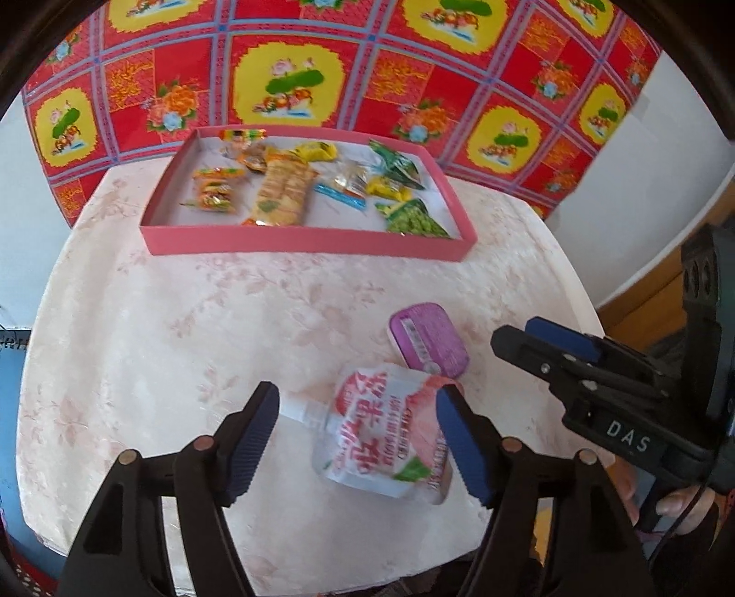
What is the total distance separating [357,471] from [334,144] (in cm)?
32.4

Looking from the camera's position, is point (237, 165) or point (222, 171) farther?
point (237, 165)

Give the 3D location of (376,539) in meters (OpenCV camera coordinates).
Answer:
(0.012, 0.133, 0.126)

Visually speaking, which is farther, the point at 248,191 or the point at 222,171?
the point at 248,191

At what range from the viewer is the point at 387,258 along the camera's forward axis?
0.763ft

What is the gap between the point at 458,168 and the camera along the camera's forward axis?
0.348 meters

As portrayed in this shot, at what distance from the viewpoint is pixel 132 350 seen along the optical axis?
0.141 metres

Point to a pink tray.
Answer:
(303, 241)

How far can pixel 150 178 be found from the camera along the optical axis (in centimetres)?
21.8

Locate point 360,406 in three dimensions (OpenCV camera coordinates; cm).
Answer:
(0.3, 4.8, 14.1)

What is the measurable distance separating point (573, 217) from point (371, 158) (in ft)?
1.595

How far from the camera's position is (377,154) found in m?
0.279

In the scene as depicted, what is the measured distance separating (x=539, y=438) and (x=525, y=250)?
8.87 inches

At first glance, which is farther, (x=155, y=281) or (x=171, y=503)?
(x=155, y=281)

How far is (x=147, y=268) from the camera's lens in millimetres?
172

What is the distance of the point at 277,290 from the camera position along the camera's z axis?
191 millimetres

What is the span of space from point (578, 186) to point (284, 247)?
58.8 cm

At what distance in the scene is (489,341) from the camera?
21.8cm
